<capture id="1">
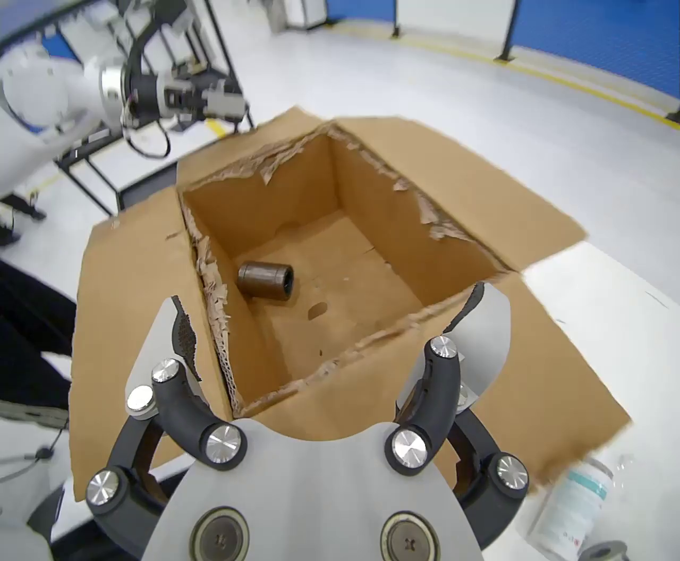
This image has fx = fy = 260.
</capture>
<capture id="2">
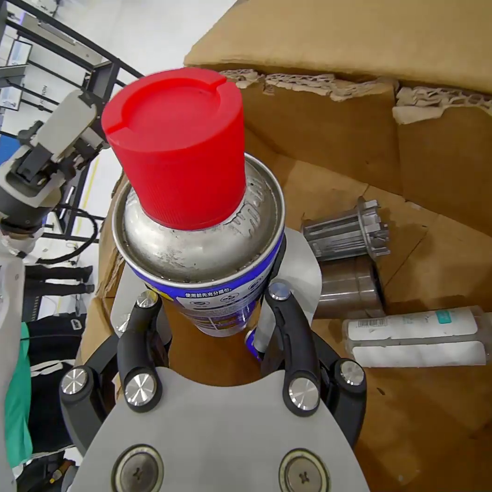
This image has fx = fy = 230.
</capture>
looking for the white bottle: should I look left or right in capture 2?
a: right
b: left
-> a
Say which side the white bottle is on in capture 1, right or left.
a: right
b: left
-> a
